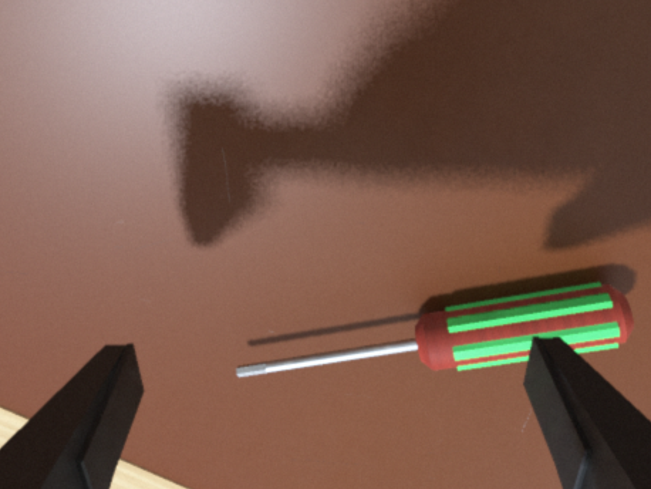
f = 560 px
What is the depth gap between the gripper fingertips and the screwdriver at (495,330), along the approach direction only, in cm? 2.3 cm.
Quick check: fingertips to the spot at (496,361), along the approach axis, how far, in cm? 2.1 cm.
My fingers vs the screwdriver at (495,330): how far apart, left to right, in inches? 1.8 in to the right.
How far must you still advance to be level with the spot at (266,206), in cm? 3.1 cm.
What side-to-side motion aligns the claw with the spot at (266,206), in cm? 1.7 cm to the left.
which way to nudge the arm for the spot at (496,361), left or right Right.
